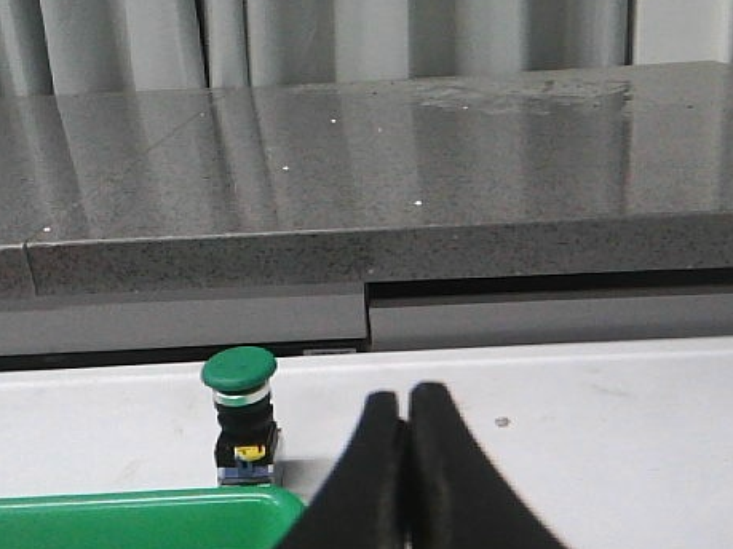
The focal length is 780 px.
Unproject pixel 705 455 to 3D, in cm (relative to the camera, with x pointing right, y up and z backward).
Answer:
(18.8, -10.0, -43.8)

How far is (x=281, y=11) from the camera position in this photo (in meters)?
1.072

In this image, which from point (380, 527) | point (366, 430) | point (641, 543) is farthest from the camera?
point (641, 543)

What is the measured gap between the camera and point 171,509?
0.396 meters

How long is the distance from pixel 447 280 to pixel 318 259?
99 mm

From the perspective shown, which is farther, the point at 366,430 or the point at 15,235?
the point at 15,235

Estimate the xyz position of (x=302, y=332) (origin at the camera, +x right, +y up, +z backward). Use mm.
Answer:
(-46, -42, -573)

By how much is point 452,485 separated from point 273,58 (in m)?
1.066

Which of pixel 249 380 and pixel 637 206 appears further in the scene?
pixel 637 206

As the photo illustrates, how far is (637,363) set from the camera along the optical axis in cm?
52.9

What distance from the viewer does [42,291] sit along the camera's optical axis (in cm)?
55.3

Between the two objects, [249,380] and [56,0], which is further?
[56,0]

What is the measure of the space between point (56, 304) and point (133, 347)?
2.40 inches

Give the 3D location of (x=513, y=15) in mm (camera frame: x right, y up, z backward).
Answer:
(202, 357, -1061)

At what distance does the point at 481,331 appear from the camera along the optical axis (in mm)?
568

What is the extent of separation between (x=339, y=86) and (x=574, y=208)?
0.594 meters

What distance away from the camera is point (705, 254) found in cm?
51.8

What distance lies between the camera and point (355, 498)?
0.276 feet

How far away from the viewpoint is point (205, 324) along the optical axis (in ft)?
1.884

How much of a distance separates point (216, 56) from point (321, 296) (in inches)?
25.49

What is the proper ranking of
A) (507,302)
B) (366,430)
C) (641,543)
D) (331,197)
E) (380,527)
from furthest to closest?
1. (331,197)
2. (507,302)
3. (641,543)
4. (366,430)
5. (380,527)

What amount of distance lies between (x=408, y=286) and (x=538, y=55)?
655 millimetres

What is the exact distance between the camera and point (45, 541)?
0.399 metres
